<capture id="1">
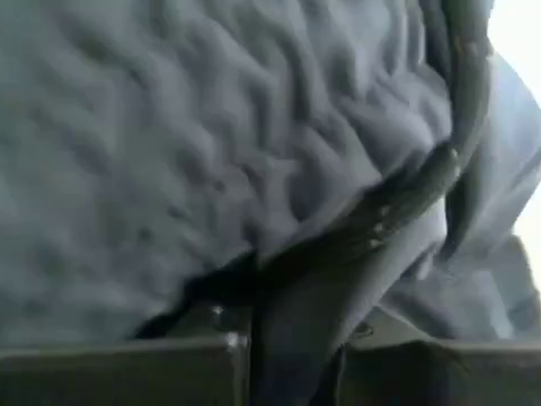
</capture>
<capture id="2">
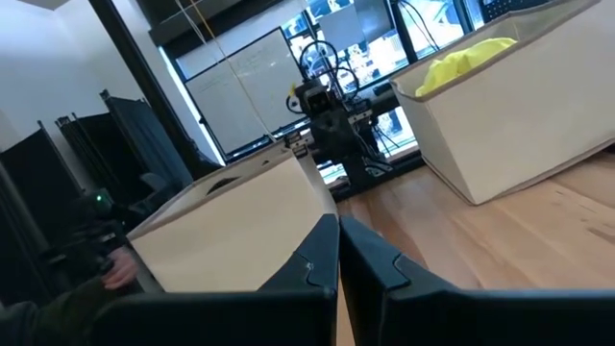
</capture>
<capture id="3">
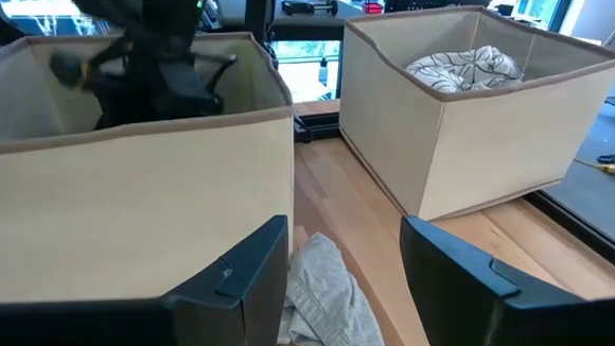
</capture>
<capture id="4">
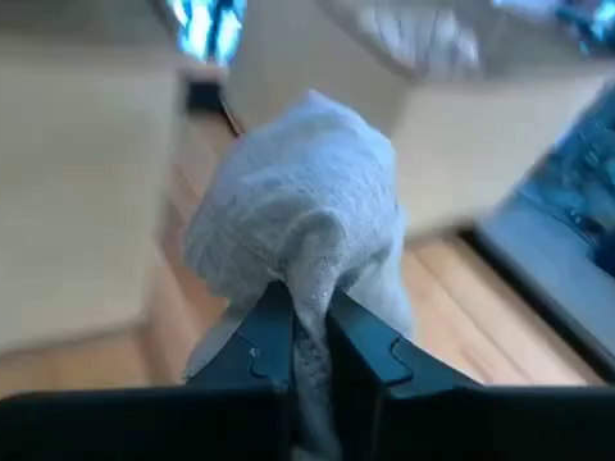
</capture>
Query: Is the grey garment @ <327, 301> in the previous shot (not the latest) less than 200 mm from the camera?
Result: No.
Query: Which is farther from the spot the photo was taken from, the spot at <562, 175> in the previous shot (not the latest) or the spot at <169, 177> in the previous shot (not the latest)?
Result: The more distant is the spot at <562, 175> in the previous shot (not the latest).
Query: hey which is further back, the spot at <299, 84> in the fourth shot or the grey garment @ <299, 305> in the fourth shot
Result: The spot at <299, 84> in the fourth shot is the farther one.
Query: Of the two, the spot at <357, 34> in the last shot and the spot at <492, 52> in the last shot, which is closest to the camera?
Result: I'd say the spot at <357, 34> in the last shot.
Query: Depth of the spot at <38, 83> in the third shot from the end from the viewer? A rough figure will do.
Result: Somewhere near 3057 mm.
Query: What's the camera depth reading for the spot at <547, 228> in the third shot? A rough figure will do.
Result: Close to 497 mm.
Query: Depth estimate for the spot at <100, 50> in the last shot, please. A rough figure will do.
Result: About 145 mm.
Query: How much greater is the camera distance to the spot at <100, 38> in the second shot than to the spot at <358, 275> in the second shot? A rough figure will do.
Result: 3433 mm behind.
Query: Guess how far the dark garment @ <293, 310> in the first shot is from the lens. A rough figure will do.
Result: The dark garment @ <293, 310> in the first shot sits about 78 mm away.
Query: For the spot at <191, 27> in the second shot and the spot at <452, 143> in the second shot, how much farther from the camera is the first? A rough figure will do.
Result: 3307 mm farther.
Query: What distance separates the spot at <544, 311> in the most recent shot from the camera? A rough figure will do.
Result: Close to 477 mm.
